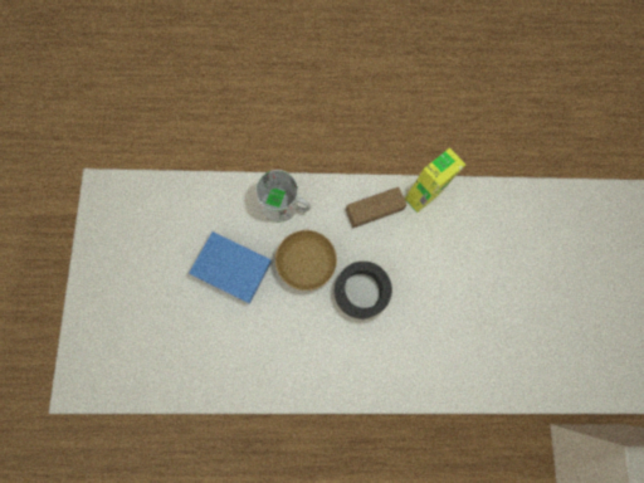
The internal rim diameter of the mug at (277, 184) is 82 mm.
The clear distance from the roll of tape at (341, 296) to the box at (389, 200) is 81 mm.
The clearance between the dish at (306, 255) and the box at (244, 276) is 10 mm.
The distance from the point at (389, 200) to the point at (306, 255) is 214 mm.
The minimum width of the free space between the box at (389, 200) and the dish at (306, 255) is 64 mm.
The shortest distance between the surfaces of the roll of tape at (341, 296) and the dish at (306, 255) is 11 mm.
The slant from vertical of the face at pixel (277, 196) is 89 degrees.
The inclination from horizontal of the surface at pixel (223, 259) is 0 degrees.
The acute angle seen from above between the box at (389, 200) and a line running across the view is 21 degrees.
